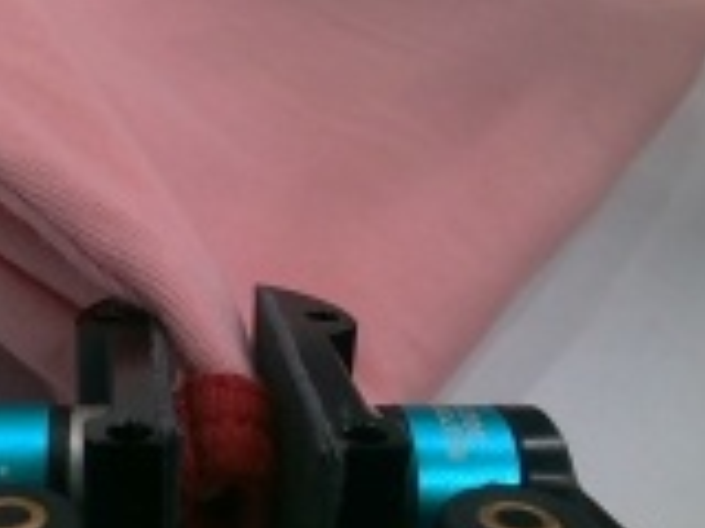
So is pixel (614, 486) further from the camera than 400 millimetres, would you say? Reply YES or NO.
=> NO
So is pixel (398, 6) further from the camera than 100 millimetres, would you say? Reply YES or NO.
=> YES
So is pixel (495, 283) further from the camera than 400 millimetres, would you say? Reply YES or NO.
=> NO
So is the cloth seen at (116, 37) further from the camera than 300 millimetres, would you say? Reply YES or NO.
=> NO
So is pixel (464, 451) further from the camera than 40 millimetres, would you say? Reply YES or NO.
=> YES
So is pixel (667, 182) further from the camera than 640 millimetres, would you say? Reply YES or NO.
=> NO
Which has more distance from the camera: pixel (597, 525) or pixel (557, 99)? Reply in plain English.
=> pixel (557, 99)
